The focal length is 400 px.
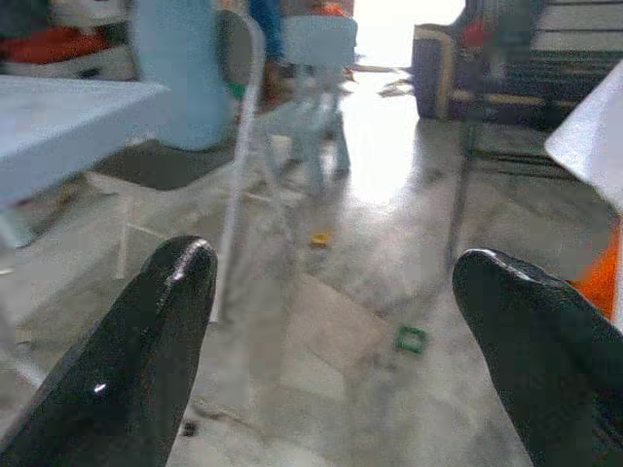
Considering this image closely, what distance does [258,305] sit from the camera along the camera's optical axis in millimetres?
1127

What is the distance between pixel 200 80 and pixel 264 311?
63.8 cm

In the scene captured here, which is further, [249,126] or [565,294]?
[249,126]

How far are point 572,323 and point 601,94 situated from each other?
1.459ft

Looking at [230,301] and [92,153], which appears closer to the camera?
[92,153]

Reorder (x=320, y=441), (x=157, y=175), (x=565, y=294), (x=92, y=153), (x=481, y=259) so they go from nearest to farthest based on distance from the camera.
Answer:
(x=565, y=294) → (x=481, y=259) → (x=92, y=153) → (x=320, y=441) → (x=157, y=175)

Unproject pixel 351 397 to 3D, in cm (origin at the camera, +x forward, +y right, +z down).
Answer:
(89.7, 8.8, 37.3)

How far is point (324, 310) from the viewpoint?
1.098 metres

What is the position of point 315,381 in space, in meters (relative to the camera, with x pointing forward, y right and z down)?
(0.931, 0.006, 0.350)

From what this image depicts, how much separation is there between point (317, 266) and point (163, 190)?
0.534 m

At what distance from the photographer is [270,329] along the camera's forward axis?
1058 mm

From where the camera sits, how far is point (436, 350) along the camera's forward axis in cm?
97.6

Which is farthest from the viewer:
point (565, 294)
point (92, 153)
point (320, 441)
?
point (320, 441)

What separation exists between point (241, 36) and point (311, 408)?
919mm

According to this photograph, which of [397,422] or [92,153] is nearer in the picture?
[92,153]

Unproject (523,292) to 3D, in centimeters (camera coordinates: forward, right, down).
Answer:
(7.8, 4.1, 1.2)

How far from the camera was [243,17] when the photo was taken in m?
1.006

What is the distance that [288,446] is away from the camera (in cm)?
83.1

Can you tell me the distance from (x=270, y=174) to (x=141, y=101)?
686mm

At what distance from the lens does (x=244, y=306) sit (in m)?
1.128

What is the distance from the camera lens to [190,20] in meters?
0.978

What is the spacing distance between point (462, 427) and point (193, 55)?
3.517ft

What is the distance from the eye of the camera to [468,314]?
3.80 inches
